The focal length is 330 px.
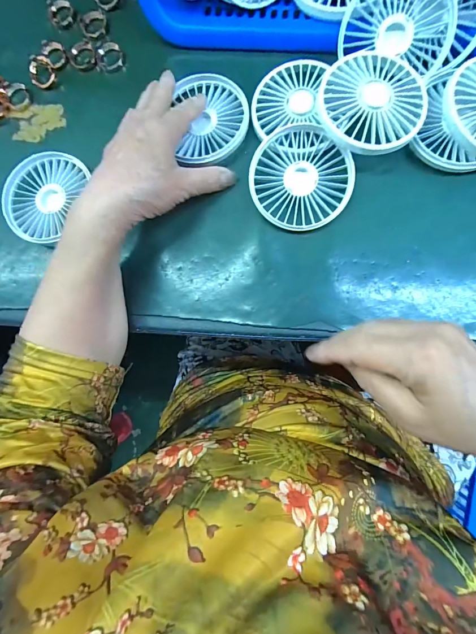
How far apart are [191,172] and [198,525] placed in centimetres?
25.6

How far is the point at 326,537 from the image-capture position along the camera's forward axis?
191 millimetres

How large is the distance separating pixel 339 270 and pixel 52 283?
22.9cm

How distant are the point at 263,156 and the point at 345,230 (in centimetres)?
9.8

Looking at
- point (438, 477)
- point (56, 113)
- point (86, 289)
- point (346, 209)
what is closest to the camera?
point (86, 289)

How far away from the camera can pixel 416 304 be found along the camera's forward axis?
274 mm

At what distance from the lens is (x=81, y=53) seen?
13.07 inches

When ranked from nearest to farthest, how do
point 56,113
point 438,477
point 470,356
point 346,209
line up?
point 470,356 → point 346,209 → point 56,113 → point 438,477

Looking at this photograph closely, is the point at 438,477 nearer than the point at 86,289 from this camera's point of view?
No

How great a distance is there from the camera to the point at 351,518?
0.202m

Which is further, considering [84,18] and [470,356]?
[84,18]

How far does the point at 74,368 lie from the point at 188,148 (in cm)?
21.9

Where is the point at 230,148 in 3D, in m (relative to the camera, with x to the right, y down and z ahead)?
(-0.006, -0.154, 0.296)

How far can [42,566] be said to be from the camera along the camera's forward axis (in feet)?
0.490

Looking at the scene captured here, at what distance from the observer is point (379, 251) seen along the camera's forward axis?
0.282 metres

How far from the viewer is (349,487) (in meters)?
0.209

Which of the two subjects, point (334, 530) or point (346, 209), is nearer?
point (334, 530)

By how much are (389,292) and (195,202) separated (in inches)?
7.64

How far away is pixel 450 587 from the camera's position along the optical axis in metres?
0.182

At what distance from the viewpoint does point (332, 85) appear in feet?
0.875

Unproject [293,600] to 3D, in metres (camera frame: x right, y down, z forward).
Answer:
(0.026, 0.136, 0.156)

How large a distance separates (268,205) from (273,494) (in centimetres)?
22.7

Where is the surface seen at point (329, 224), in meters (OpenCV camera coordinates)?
(0.081, -0.082, 0.288)
